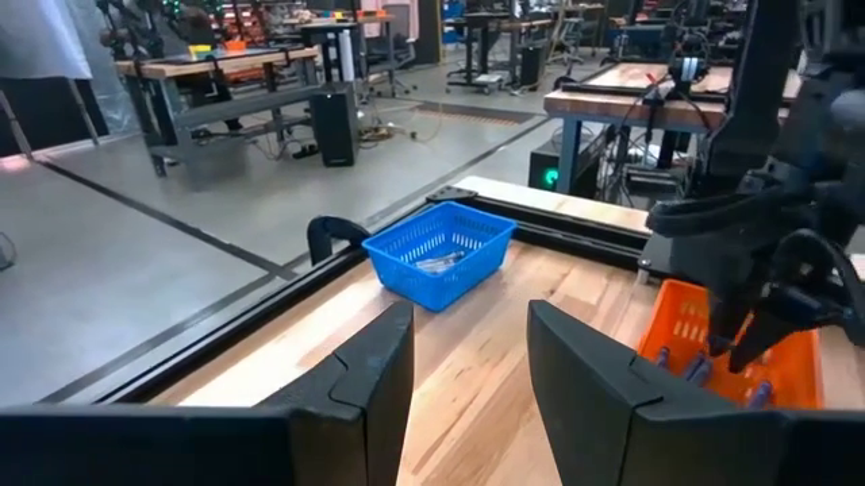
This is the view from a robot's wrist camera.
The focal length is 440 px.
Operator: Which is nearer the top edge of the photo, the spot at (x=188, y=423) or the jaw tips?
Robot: the jaw tips
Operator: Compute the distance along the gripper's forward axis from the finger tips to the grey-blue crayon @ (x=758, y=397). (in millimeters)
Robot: 190 millimeters
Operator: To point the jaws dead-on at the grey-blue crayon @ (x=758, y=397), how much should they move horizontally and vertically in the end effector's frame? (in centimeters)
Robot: 24.9 centimeters right, 17.7 centimeters down
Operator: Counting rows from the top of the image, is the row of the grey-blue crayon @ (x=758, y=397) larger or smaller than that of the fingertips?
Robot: larger
